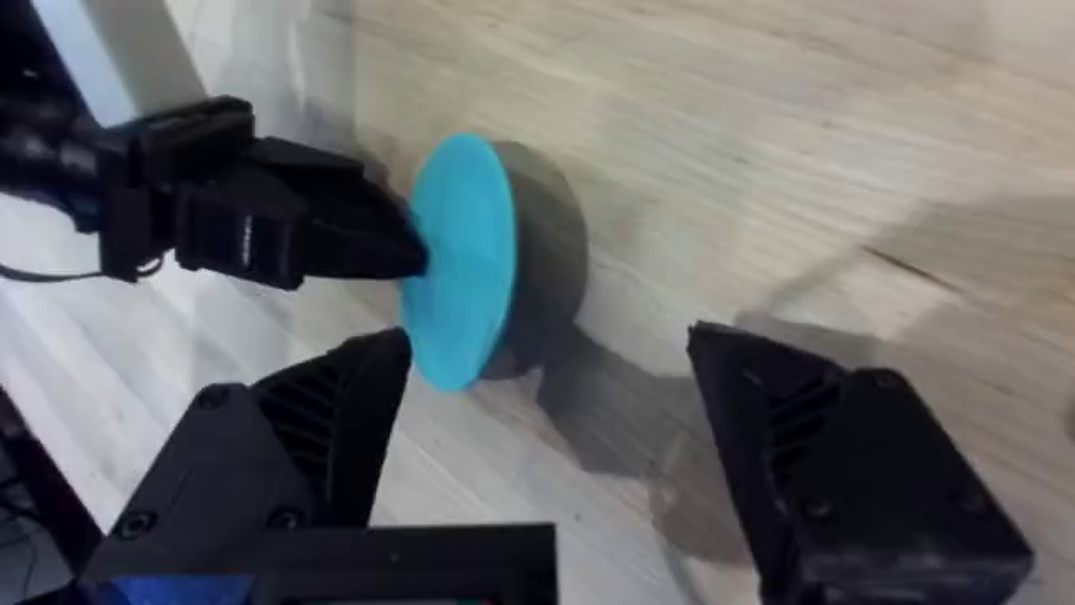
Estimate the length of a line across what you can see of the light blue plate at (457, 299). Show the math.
Actual size ≈ 11.3 cm
Opposite edges: (445, 389), (476, 137)
Size in pixels = √((476 − 445)² + (389 − 137)²) = 254 px
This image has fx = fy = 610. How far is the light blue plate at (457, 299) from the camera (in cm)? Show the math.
Depth = focal length × actual size ÷ size in pixels = 610 × 11.3 ÷ 254 = 27.1 cm
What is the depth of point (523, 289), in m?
0.288
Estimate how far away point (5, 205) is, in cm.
59.1
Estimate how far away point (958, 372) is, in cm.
20.1
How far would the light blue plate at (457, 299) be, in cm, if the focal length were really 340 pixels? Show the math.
Depth = focal length × actual size ÷ size in pixels = 340 × 11.3 ÷ 254 = 15.1 cm
